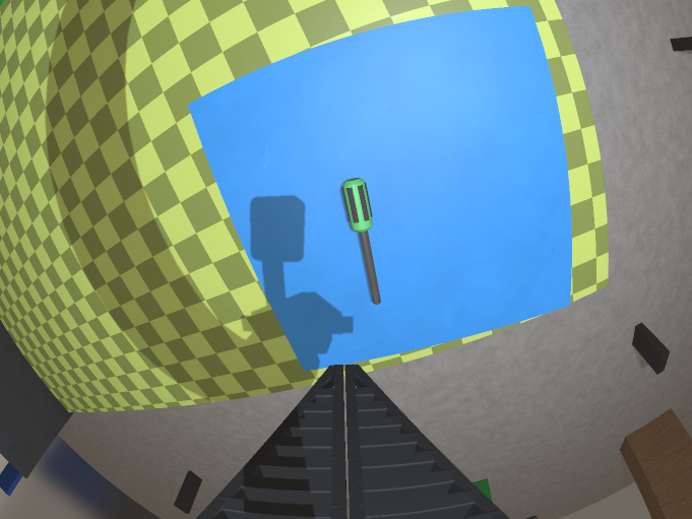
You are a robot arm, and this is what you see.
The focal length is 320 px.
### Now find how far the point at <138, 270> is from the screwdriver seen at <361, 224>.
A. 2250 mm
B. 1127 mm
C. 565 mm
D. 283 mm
D.

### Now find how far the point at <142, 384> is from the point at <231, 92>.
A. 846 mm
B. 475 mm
B.

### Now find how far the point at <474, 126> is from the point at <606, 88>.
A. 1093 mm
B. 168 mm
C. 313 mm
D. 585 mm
A.

